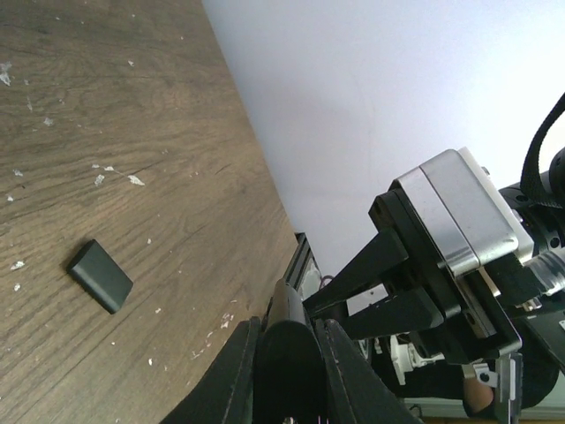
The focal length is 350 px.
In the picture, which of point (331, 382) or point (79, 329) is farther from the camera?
point (79, 329)

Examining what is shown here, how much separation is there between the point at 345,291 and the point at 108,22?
447mm

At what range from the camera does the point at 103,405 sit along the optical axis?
292 millimetres

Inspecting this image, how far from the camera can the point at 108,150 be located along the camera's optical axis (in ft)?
1.22

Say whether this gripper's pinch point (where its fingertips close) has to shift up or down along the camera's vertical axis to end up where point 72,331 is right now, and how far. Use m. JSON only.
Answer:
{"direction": "down", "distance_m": 0.062}

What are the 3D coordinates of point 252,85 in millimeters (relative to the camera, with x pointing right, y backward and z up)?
(-75, -782, 294)

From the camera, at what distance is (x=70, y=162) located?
323 millimetres

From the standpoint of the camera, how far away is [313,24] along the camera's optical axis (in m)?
0.71

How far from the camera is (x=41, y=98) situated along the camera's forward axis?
31.4 cm

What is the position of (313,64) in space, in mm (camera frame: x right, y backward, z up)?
(60, -741, 324)

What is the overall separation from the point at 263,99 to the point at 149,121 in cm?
38.9

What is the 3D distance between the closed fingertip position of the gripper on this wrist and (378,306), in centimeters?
9.1

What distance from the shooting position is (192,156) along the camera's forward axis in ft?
1.70

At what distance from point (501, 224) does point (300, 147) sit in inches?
27.93

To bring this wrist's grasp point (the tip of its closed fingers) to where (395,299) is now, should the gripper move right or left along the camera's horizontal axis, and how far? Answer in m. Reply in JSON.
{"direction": "right", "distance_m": 0.053}

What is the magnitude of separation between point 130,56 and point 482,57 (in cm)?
63.0

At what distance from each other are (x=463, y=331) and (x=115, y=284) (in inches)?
11.55

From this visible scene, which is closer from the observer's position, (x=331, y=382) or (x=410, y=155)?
(x=331, y=382)

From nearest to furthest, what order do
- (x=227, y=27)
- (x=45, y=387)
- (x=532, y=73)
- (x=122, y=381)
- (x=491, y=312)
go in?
(x=491, y=312), (x=45, y=387), (x=122, y=381), (x=532, y=73), (x=227, y=27)

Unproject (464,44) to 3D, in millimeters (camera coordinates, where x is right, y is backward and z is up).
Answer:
(346, -662, 330)

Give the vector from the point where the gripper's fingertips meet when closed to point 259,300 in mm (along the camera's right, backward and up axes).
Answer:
(-47, -495, -111)

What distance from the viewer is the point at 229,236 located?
1.830ft

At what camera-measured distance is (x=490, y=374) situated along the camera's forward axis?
856 mm

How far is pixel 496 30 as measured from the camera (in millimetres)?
641

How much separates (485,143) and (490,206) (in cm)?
70.1

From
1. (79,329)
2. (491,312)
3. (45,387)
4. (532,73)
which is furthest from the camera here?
(532,73)
